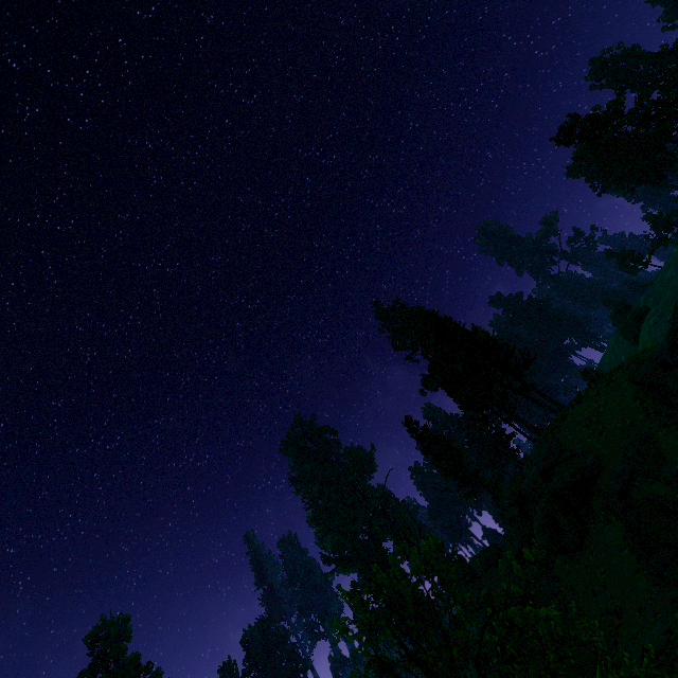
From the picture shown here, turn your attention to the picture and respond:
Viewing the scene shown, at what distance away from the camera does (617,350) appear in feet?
221

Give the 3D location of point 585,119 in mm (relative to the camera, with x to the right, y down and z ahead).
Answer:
(29857, -26647, 41094)

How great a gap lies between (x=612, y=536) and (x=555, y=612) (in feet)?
56.1

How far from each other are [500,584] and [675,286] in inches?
2127

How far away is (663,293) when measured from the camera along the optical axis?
55.5 meters

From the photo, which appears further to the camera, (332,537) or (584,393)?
(332,537)

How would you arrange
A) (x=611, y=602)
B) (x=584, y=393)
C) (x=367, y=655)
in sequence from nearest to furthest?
(x=367, y=655)
(x=611, y=602)
(x=584, y=393)

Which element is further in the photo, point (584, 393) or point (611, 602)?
point (584, 393)

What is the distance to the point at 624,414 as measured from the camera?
762 inches

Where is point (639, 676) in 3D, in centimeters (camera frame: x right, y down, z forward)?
(567, 637, 640)

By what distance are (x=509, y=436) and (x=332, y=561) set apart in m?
59.1

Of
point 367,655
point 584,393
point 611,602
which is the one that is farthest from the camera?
point 584,393

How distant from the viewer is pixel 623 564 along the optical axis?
17.5m

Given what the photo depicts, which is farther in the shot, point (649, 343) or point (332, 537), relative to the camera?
point (332, 537)

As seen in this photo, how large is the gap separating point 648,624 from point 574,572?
6.73 m

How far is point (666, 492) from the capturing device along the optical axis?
635 inches

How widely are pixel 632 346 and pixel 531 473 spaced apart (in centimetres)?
5476

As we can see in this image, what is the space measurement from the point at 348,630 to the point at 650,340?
63.7 meters

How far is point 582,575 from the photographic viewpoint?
2088cm

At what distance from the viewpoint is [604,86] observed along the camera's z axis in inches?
2785

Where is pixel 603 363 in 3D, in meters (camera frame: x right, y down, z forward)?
(57.26, 5.39, 73.44)

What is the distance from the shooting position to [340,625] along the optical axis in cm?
770

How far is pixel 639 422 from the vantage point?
727 inches
